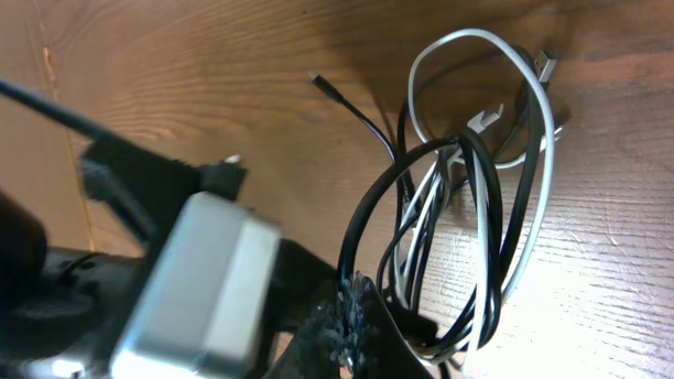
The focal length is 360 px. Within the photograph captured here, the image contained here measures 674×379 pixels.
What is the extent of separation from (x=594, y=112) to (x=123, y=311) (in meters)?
0.228

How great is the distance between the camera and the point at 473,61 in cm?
22.5

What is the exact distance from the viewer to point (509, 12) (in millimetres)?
206

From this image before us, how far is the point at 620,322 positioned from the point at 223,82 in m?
0.397

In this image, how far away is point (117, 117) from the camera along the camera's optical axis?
60.4cm

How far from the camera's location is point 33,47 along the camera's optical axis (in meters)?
0.757

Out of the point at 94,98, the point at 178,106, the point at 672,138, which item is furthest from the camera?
the point at 94,98

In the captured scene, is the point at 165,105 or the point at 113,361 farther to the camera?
the point at 165,105

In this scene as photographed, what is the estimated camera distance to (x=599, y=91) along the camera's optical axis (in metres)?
0.188

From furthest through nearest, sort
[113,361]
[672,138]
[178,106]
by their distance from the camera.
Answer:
[178,106] > [672,138] > [113,361]

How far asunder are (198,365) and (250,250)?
0.026 metres

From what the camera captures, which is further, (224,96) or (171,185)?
(224,96)

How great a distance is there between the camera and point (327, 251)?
0.349 meters

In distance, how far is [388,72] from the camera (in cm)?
26.3

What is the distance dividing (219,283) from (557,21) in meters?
0.217

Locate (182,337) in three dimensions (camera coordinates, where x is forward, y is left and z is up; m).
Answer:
(0.070, 0.030, -0.029)

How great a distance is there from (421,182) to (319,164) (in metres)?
0.104

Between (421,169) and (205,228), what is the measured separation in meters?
0.203

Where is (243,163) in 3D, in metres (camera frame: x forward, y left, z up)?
(0.402, 0.104, 0.029)

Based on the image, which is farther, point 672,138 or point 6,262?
point 672,138

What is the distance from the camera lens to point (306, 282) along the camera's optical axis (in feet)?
0.475

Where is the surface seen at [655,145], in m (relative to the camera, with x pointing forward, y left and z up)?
(0.179, -0.162, 0.022)

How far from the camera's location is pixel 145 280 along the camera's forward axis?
7.3 cm
